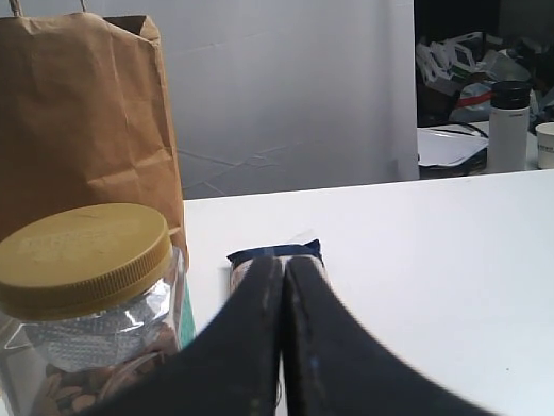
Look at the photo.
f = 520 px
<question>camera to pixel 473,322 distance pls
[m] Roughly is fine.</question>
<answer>0.44 m</answer>
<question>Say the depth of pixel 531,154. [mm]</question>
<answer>1124 mm</answer>
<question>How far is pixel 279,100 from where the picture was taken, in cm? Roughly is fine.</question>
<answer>90 cm</answer>
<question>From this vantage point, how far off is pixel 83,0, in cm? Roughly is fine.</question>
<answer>82 cm</answer>
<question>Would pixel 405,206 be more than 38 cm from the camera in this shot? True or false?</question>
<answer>true</answer>
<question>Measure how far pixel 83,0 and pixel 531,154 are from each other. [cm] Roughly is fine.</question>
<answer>93 cm</answer>
